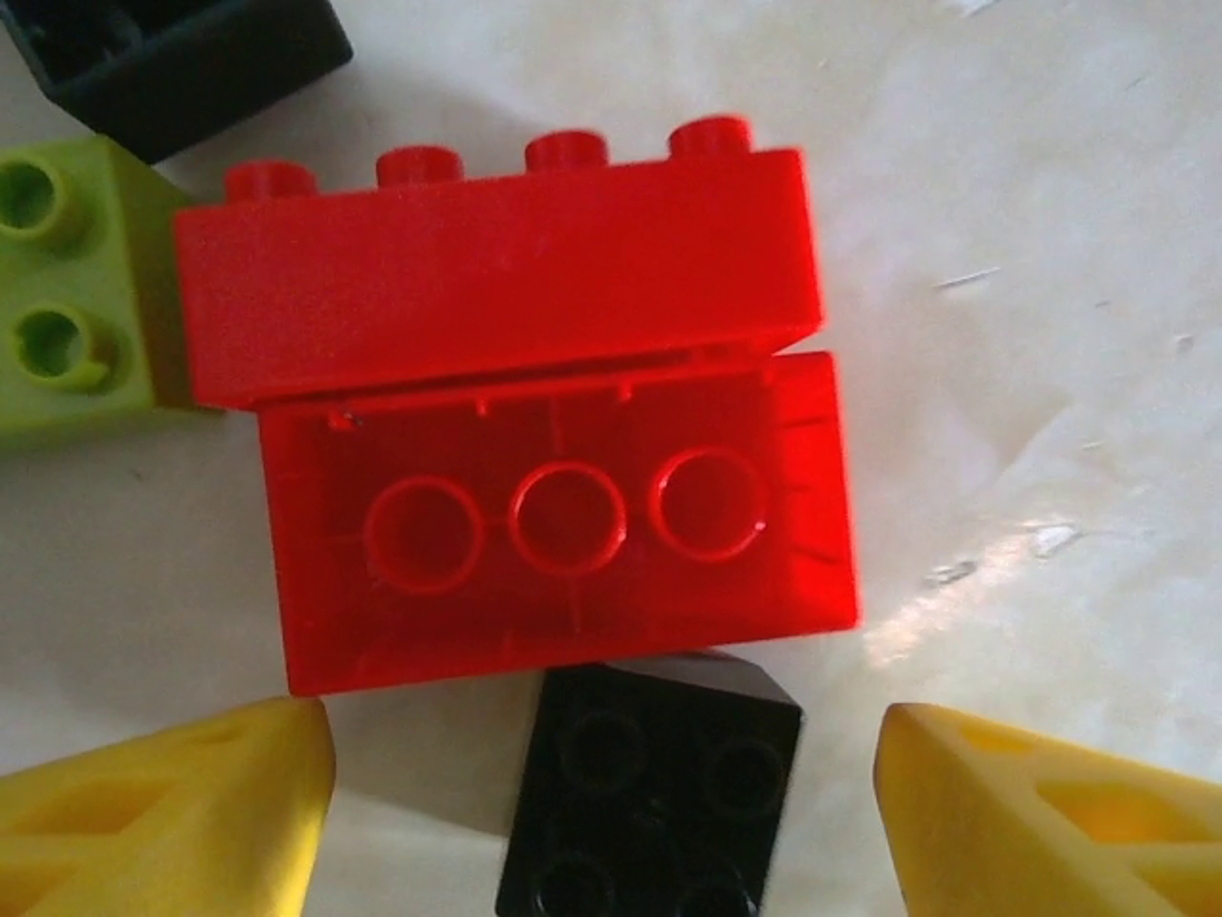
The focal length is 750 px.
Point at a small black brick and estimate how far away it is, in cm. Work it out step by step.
Pixel: (652, 784)
Edge pixels: (520, 786), (789, 786)
Size in the image = 789 − 520 = 269 px
True size ≈ 3.0 cm
Distance = focal length × true size / size in the image = 750 × 3.0 / 269 = 8.4 cm
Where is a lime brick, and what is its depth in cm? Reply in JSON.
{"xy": [67, 285], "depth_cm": 8.2}
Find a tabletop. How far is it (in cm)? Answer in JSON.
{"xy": [1033, 285], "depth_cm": 10.9}
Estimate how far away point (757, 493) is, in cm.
8.4
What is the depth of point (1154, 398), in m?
0.110
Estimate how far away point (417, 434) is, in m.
0.083
